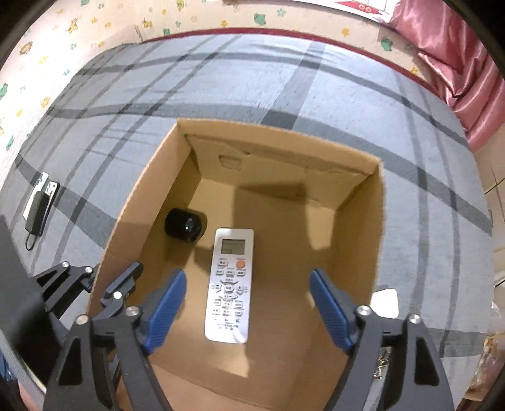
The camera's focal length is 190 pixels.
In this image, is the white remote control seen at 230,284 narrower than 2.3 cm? no
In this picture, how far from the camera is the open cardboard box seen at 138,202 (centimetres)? 16.3 cm
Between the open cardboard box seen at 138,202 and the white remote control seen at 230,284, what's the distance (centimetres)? 12.9 cm
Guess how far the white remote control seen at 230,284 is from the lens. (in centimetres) 20.6 cm
